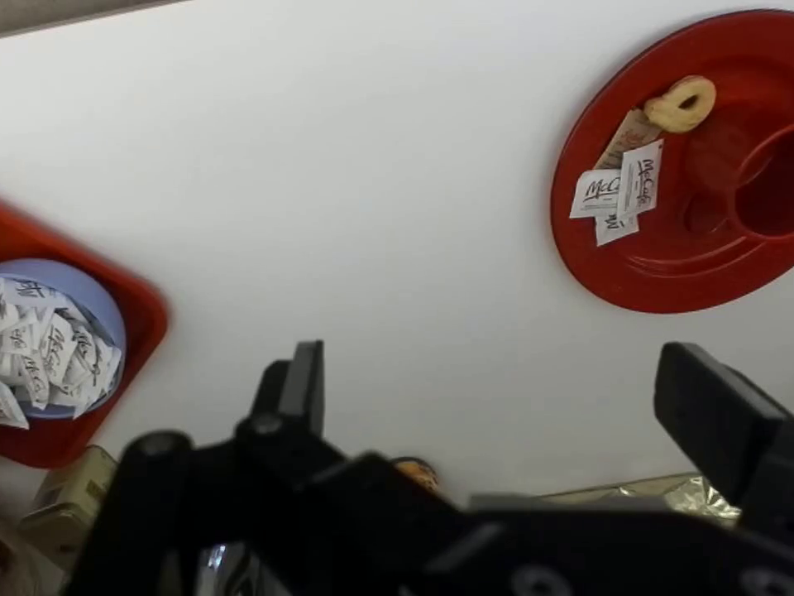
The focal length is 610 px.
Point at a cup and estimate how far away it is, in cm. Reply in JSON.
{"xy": [771, 164], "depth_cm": 51.8}
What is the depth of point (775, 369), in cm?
64.6
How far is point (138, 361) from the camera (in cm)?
61.0
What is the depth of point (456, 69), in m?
0.472
